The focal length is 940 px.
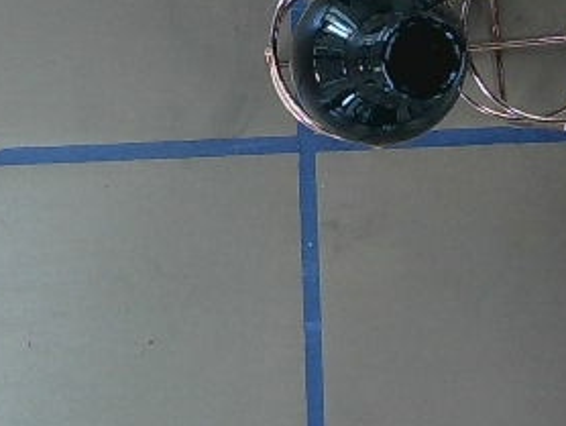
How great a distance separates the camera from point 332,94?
1.208ft

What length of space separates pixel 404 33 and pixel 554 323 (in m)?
0.317

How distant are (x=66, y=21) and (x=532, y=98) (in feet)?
0.886

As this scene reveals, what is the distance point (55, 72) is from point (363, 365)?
242 mm

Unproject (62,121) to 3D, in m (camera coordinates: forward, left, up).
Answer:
(0.534, 0.126, 0.052)

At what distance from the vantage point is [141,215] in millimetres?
541

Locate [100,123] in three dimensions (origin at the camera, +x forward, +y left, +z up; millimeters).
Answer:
(535, 104, 51)

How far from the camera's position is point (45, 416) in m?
0.554

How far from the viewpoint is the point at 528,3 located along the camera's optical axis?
0.528 metres

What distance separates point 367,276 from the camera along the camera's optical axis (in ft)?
1.789

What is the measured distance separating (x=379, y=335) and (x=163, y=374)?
125 mm

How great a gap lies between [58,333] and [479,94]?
276 mm

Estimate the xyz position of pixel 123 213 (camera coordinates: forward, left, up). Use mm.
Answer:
(541, 91, 0)

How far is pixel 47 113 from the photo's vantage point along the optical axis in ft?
1.751

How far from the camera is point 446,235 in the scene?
543mm

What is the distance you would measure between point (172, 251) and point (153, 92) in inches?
3.59

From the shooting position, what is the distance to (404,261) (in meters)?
0.545

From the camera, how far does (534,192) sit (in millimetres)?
540
